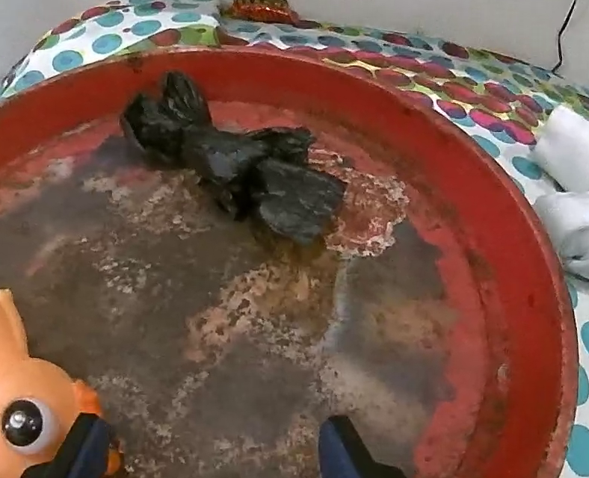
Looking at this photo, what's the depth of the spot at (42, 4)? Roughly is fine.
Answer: 41 cm.
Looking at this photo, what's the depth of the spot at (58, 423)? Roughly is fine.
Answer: 11 cm.
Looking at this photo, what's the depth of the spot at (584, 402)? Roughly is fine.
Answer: 18 cm.
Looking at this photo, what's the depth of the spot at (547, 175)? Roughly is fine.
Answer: 29 cm.
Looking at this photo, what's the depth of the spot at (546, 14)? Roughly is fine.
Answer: 39 cm.
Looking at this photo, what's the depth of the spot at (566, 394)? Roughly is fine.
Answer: 14 cm.
